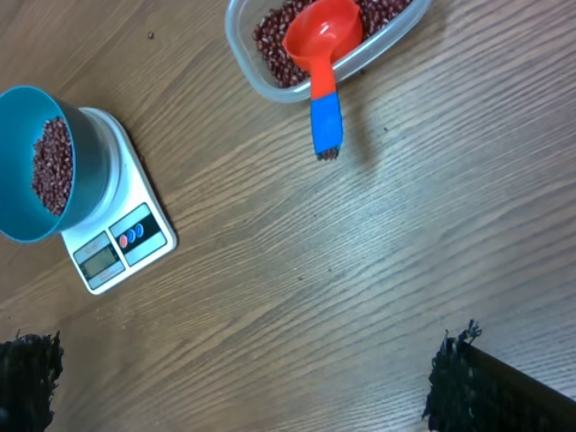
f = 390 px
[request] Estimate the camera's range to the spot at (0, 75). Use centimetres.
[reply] Roughly 54.5 centimetres.
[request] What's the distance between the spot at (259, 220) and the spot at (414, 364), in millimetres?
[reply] Around 199 millimetres, point to point.
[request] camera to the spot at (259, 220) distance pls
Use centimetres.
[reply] Its depth is about 40.9 centimetres.
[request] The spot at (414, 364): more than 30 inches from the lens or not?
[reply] No
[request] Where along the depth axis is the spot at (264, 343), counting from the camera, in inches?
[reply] Somewhere near 16.3 inches.
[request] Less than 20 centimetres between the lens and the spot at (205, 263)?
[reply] No
